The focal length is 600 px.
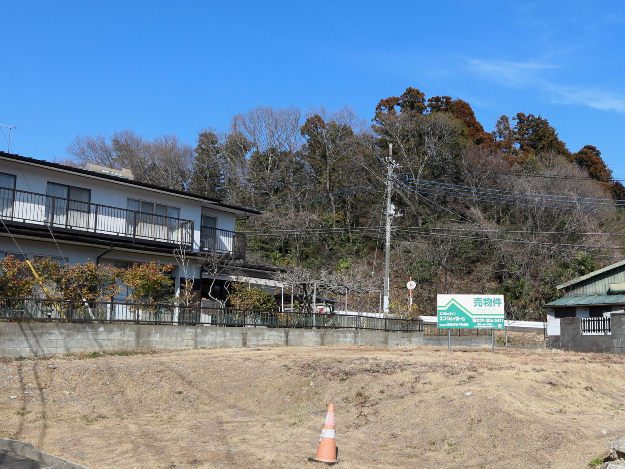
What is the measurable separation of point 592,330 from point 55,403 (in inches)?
678

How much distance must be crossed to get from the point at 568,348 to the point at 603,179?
116ft

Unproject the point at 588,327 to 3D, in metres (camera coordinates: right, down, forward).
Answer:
(9.92, 3.32, 20.80)

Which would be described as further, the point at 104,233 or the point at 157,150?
the point at 157,150

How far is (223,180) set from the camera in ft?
161

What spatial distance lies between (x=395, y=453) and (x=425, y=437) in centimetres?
76

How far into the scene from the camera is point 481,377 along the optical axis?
1137 centimetres

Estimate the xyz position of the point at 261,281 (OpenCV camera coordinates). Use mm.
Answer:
(-2578, 2439, 30953)

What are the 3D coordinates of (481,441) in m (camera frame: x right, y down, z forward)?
(2.50, 3.05, 8.59)

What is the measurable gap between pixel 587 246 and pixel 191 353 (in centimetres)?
3113

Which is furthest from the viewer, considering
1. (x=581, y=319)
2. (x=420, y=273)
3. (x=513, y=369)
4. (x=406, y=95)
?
(x=406, y=95)

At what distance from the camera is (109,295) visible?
780 inches

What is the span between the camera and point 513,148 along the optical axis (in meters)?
50.1

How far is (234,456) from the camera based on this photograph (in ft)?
27.0

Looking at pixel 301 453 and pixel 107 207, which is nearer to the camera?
pixel 301 453

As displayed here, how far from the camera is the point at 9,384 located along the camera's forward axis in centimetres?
1349

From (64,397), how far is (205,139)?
40115 mm

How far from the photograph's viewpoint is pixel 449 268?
134 feet

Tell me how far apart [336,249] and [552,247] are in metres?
15.0

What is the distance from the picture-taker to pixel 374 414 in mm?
10550

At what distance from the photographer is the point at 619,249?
41347 millimetres

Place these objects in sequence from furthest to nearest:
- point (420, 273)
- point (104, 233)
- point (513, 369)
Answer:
1. point (420, 273)
2. point (104, 233)
3. point (513, 369)

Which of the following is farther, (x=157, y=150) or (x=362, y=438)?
(x=157, y=150)
